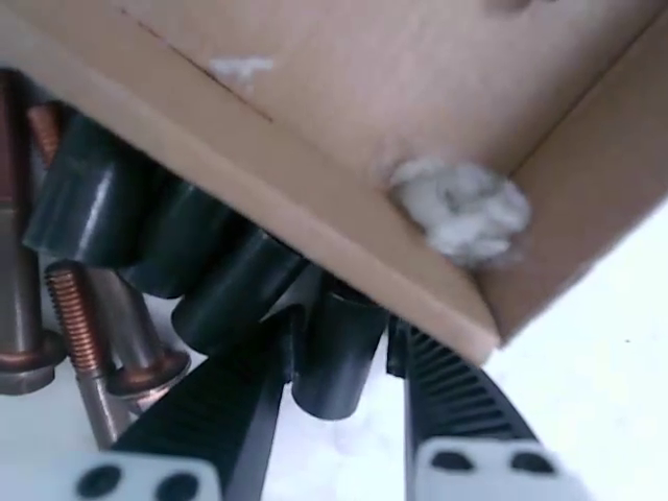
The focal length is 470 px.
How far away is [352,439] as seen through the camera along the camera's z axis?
0.436 feet

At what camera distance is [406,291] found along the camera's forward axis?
0.071 meters

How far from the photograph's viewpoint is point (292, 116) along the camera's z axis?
0.318 feet

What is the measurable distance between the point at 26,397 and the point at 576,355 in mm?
146

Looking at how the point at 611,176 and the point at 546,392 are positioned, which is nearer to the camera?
the point at 611,176

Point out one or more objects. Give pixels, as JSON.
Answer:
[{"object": "cardboard box", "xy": [313, 215]}]

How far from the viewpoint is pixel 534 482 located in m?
0.071

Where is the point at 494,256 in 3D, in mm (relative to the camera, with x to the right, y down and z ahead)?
(29, 1, 93)

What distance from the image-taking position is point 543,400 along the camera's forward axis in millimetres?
126

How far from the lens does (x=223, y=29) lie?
3.58 inches

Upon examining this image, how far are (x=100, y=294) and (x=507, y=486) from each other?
0.295ft

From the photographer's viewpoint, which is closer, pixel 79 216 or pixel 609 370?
pixel 79 216

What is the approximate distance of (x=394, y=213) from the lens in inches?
3.91

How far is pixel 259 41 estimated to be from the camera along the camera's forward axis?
92 millimetres

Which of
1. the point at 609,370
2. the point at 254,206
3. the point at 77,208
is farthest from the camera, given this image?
the point at 609,370

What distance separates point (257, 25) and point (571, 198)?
0.067m

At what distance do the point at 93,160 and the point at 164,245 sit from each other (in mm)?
20

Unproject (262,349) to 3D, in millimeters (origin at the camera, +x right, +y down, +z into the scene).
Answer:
(-18, 22, 106)
